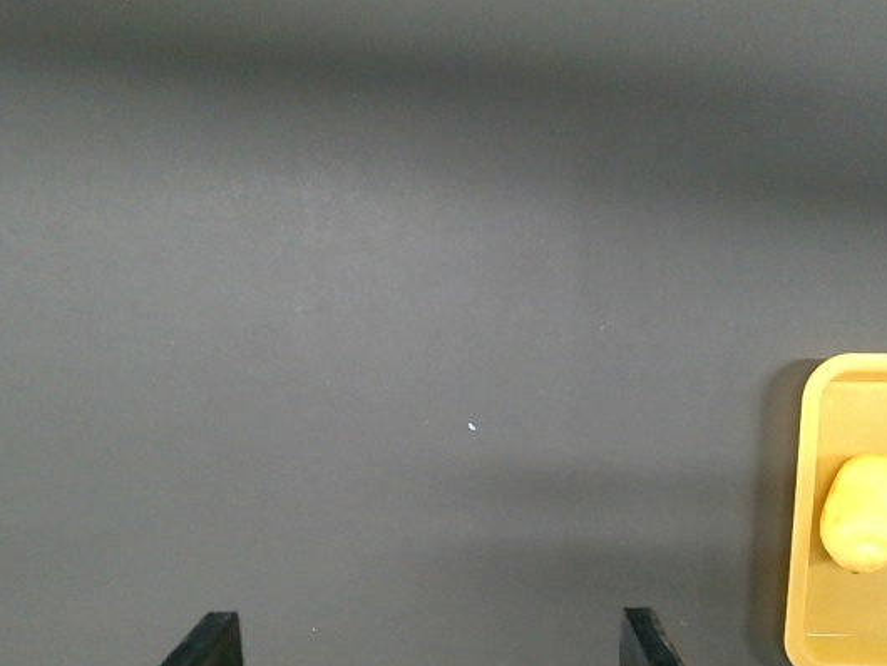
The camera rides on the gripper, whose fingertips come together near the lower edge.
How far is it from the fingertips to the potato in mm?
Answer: 442
